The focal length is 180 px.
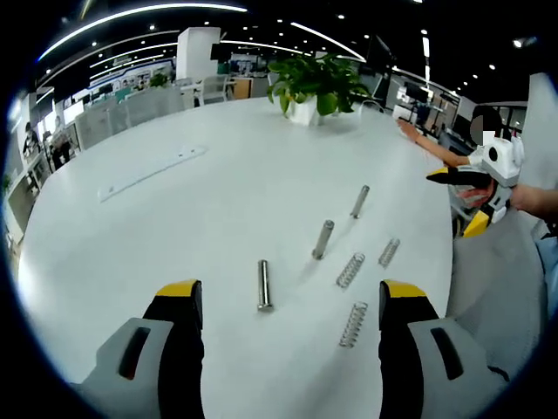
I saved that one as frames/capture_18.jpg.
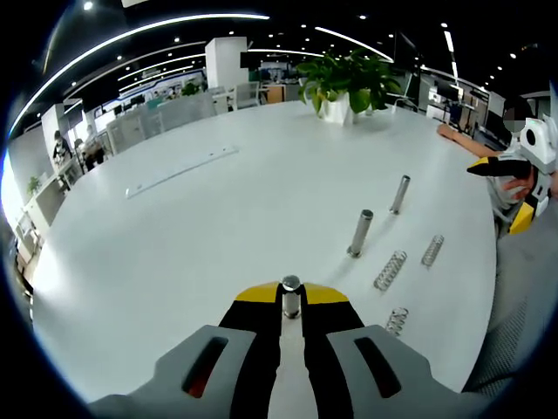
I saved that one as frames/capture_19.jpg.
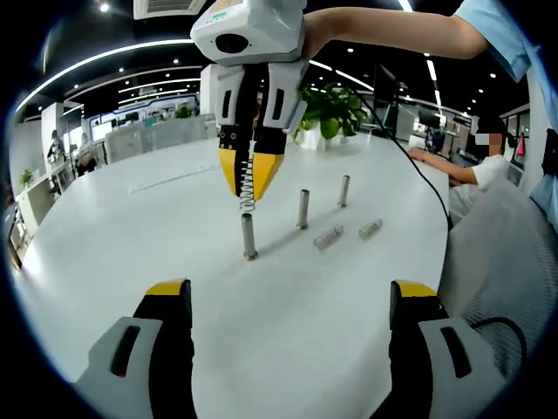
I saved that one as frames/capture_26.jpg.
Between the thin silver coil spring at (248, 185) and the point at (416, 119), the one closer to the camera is the thin silver coil spring at (248, 185).
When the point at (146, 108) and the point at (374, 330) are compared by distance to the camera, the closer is the point at (374, 330).
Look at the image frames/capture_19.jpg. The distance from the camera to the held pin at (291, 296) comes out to 11.0 centimeters.
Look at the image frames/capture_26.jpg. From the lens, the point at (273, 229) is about 26.3 centimeters away.
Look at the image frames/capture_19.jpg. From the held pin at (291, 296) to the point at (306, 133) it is 49.0 centimeters.
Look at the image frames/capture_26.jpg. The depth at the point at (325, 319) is 14.1 centimeters.
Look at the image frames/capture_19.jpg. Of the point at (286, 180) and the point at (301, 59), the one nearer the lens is the point at (286, 180).
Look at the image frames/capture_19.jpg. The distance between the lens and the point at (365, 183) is 29.6 centimeters.
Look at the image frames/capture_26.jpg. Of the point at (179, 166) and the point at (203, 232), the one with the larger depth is the point at (179, 166).
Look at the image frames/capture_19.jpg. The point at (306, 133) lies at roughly 51.7 centimeters from the camera.
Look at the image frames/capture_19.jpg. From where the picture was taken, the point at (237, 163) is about 36.8 centimeters away.
